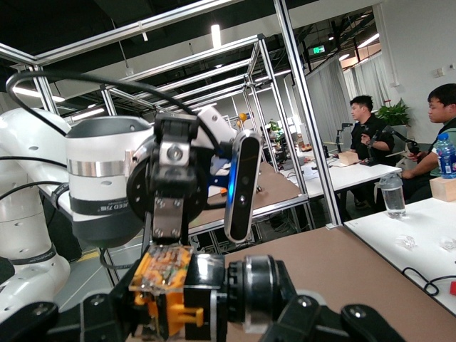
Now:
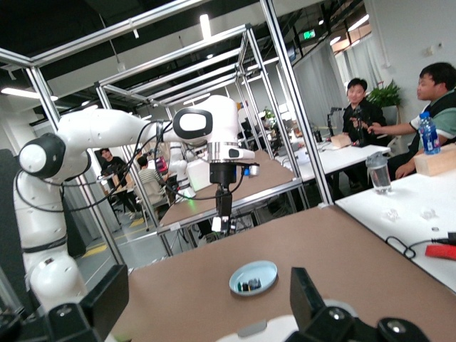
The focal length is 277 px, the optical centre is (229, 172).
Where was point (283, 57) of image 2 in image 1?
[296, 68]
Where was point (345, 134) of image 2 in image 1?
[353, 151]
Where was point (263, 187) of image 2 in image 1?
[266, 201]
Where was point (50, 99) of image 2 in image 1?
[52, 100]
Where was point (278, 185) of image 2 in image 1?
[282, 201]
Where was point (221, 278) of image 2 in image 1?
hidden
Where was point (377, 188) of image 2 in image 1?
[390, 211]
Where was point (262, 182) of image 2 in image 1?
[266, 197]
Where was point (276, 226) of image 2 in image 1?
[280, 245]
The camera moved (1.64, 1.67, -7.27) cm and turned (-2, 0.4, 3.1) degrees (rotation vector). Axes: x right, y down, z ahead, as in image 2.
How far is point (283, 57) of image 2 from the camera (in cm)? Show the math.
In image 1: (296, 68)
Lens distortion: small
Corrected for the turn = (296, 68) rotated by (2, -0.4, -3.1) degrees = (289, 54)
Shift in x = 289 - 283 = 6 px, too small to triangulate
Depth ≈ 131.3 cm
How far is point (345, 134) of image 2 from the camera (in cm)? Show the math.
In image 1: (353, 151)
Lens distortion: small
Corrected for the turn = (353, 151) rotated by (2, -0.4, -3.1) degrees = (350, 135)
Shift in x = 350 - 345 = 5 px, too small to triangulate
Depth ≈ 288.8 cm
